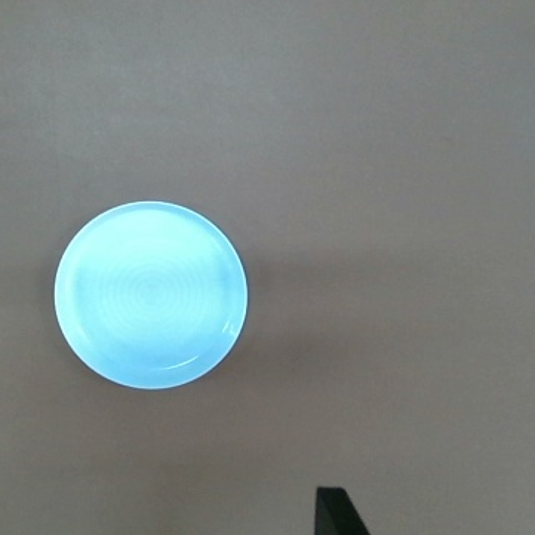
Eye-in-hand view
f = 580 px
left or right from the jaws to the plate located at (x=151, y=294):
Left
tool-frame up/down offset to the plate:
Up by 0.4 inches
fingertip plane to the plate:
16.0 inches
